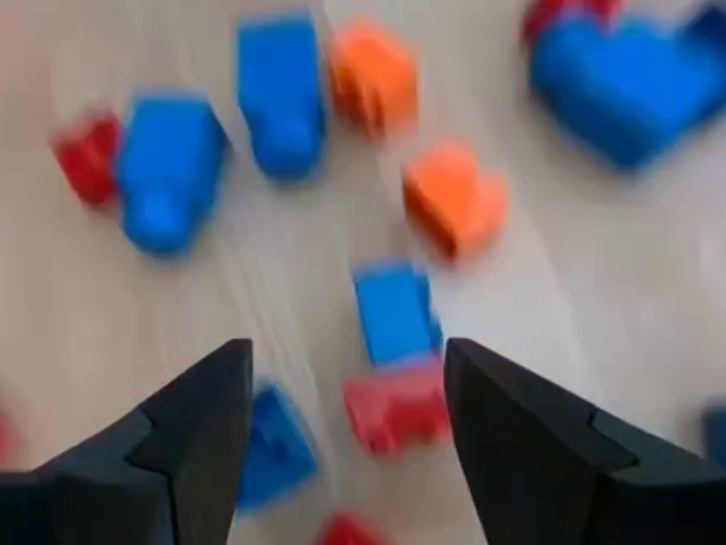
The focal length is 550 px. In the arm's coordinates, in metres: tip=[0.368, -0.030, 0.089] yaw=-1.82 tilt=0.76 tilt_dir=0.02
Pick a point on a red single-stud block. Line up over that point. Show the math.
Red single-stud block: at (398, 412)
Going straight down, the gripper lands at: (382, 399)
Offset right in the image ≈ 0.005 m
Offset up in the image ≈ -0.003 m
Image right, in the arm's axes = (cos(yaw), sin(yaw)) = (cos(-1.82), sin(-1.82)) = (-0.247, -0.969)
Image up, in the arm's axes = (-sin(yaw), cos(yaw)) = (0.969, -0.247)
Move = offset right * image right + offset up * image up = 0.005 * (-0.247, -0.969) + (-0.003) * (0.969, -0.247) = (-0.004, -0.004) m
Goal = tip + move = (0.368, -0.030) + (-0.004, -0.004) = (0.364, -0.034) m
Distance to move = sqrt((-0.004)^2 + (-0.004)^2) = 0.006 m
Already lined up (within 0.02 m)? 0.006 < 0.02, so yes
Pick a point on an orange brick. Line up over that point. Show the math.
Orange brick: at (454, 197)
Going straight down, the gripper lands at: (382, 399)
Offset right in the image ≈ 0.028 m
Offset up in the image ≈ 0.066 m
Image right, in the arm's axes = (cos(yaw), sin(yaw)) = (cos(-1.82), sin(-1.82)) = (-0.247, -0.969)
Image up, in the arm's axes = (-sin(yaw), cos(yaw)) = (0.969, -0.247)
Move = offset right * image right + offset up * image up = 0.028 * (-0.247, -0.969) + 0.066 * (0.969, -0.247) = (0.057, -0.043) m
Goal = tip + move = (0.368, -0.030) + (0.057, -0.043) = (0.425, -0.073) m
Distance to move = sqrt(0.057^2 + (-0.043)^2) = 0.071 m
Already lined up (within 0.02 m)? 0.071 >= 0.02, so no
